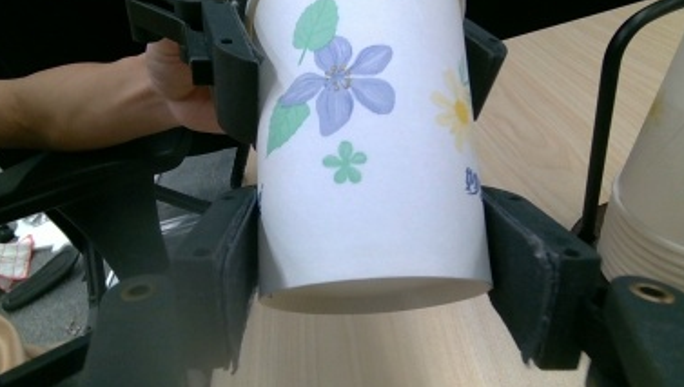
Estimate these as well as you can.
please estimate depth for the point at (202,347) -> around 68 mm
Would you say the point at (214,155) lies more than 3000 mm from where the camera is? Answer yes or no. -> no
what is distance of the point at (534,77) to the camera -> around 383 mm
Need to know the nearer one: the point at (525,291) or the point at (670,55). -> the point at (525,291)
